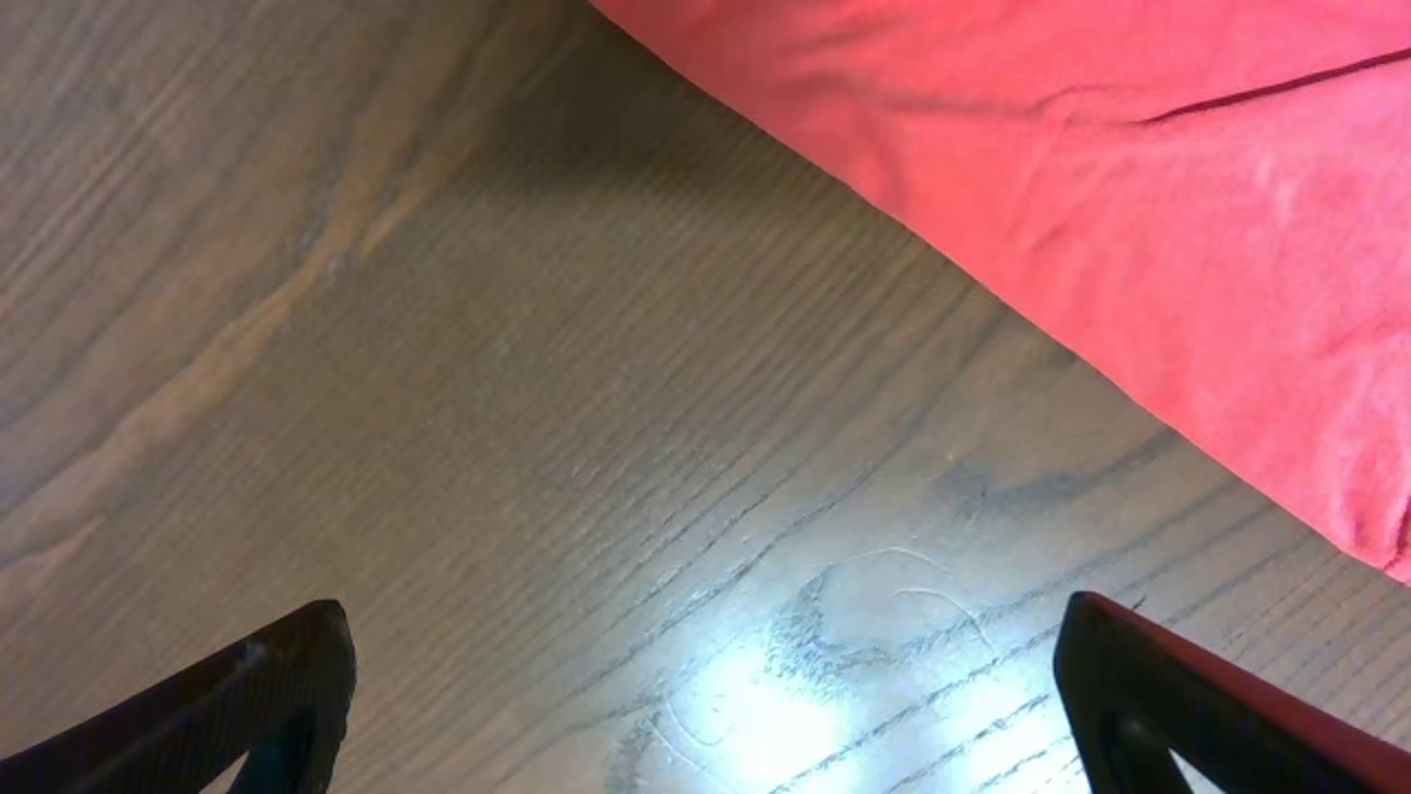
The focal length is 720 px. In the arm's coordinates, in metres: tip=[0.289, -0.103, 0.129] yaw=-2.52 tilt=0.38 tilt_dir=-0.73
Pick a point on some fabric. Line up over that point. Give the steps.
Fabric: pixel (1138, 153)
Spot straight below the gripper: (738, 476)
Offset right in the image ≈ 0.118 m
Offset up in the image ≈ 0.100 m
Image right, in the arm's axes = (cos(yaw), sin(yaw)) = (cos(-2.52), sin(-2.52)) = (-0.813, -0.582)
Image up, in the arm's axes = (-sin(yaw), cos(yaw)) = (0.582, -0.813)
Move = offset right × image right + offset up × image up = 0.118 × (-0.813, -0.582) + 0.100 × (0.582, -0.813) = (-0.038, -0.150) m
Target = tip + move = (0.289, -0.103) + (-0.038, -0.150) = (0.251, -0.253) m
Distance to move = √((-0.038)² + (-0.150)²) = 0.155 m
Lined up before moving (within 0.02 m)? 0.155 ≥ 0.02, so no
